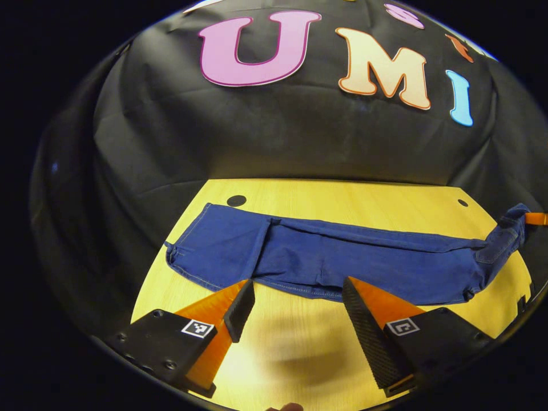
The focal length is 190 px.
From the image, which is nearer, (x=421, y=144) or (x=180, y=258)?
(x=180, y=258)

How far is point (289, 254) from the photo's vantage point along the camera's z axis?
28.7 centimetres

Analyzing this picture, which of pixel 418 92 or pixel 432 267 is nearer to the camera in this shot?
pixel 432 267

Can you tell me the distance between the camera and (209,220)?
1.186 ft

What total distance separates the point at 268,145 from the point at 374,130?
0.29 m

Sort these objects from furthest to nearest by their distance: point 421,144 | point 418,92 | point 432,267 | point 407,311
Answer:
point 421,144, point 418,92, point 432,267, point 407,311

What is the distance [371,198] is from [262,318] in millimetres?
412

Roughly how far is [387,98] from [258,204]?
1.532ft

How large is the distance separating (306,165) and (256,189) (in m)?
0.15

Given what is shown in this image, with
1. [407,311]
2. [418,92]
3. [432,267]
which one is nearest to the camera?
[407,311]

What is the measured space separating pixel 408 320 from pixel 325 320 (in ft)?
0.56

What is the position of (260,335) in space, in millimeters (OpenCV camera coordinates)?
(-24, 181, 172)

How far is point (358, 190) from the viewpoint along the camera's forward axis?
467 millimetres

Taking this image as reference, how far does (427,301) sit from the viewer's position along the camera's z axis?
16.6cm

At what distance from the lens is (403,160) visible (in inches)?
18.16

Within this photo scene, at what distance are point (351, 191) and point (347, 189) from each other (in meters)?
0.01

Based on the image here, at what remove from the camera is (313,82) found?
325 mm

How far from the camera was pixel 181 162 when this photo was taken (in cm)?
45.4

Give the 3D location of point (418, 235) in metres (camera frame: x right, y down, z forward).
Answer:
(0.298, 0.071, 0.288)

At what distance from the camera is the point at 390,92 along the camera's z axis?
32.3cm

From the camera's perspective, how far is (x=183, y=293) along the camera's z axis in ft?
0.72

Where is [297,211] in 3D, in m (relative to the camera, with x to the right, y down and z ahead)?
(0.051, 0.015, 0.389)

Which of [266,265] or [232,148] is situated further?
[232,148]
